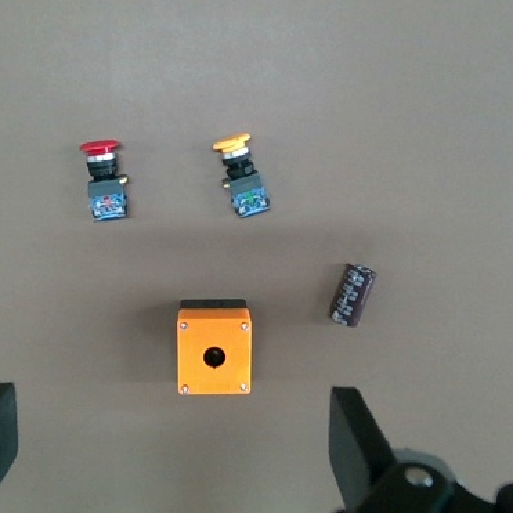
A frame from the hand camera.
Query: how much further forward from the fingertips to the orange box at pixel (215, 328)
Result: 347 mm
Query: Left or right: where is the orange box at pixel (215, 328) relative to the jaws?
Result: right
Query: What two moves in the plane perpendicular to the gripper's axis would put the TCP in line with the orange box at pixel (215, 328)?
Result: right: 15 mm, down: 100 mm
